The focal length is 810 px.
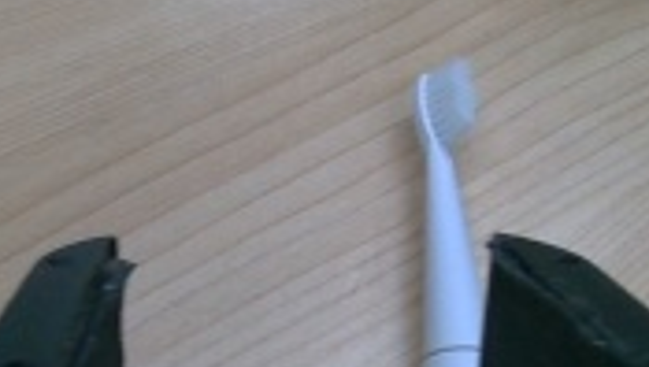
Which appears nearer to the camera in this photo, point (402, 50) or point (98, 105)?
point (98, 105)

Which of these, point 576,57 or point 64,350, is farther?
point 576,57

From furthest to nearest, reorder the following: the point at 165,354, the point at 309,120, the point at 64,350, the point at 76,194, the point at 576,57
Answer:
the point at 576,57
the point at 309,120
the point at 76,194
the point at 165,354
the point at 64,350

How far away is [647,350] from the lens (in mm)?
76

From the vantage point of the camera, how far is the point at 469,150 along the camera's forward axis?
22.8cm

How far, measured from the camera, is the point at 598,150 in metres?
0.232

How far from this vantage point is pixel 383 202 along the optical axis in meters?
0.215

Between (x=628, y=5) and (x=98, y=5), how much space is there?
16.2 cm

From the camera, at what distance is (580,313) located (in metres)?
0.084

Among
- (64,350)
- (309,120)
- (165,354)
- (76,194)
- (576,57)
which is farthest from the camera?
(576,57)

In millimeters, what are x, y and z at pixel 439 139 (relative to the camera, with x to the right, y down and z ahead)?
(29, -11, 217)

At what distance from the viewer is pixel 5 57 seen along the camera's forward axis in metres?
0.228

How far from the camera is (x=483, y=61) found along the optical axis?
0.246 metres

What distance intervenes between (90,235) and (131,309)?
2.4cm

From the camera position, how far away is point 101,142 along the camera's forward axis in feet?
0.706

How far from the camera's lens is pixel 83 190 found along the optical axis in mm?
206

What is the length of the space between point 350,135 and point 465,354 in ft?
0.239

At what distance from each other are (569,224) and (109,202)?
4.72 inches

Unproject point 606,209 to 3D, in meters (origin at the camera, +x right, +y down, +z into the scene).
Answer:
(0.073, 0.007, 0.222)

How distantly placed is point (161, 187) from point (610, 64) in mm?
136

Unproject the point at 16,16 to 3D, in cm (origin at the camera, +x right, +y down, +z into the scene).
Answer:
(-9.3, -5.1, 23.7)

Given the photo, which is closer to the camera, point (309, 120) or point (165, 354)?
point (165, 354)

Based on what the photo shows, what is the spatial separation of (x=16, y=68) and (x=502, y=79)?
0.140m
